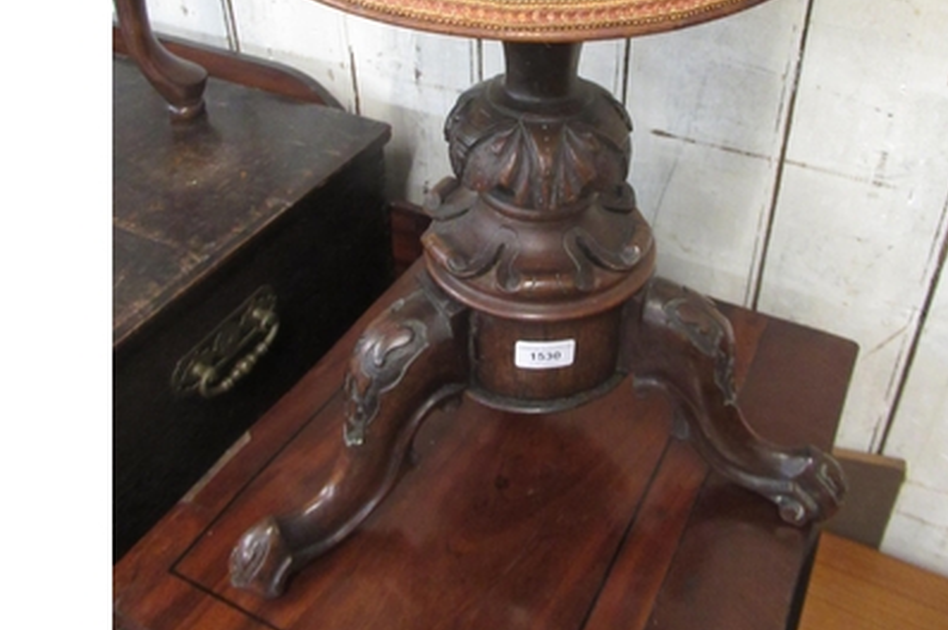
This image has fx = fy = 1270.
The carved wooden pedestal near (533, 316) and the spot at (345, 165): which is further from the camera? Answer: The spot at (345, 165), by depth.
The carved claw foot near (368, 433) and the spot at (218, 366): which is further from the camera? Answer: The spot at (218, 366), by depth.
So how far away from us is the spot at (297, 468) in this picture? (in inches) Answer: That's 37.6 inches.
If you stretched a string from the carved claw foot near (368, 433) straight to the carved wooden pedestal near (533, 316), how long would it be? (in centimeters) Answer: Roughly 14.7 centimeters in a straight line.
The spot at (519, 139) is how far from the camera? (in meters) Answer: Approximately 0.815 meters.
